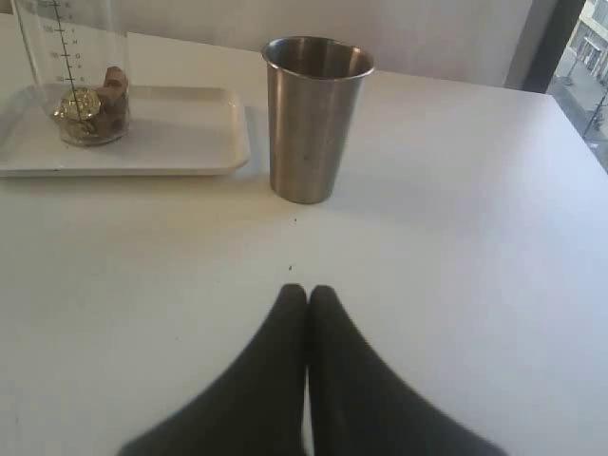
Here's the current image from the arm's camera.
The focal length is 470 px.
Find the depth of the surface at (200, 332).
29 centimetres
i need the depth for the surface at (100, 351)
28 centimetres
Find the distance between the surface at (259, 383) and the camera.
7 centimetres
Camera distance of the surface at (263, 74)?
63 centimetres
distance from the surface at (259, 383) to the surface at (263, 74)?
60 centimetres
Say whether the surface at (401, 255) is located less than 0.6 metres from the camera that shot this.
yes
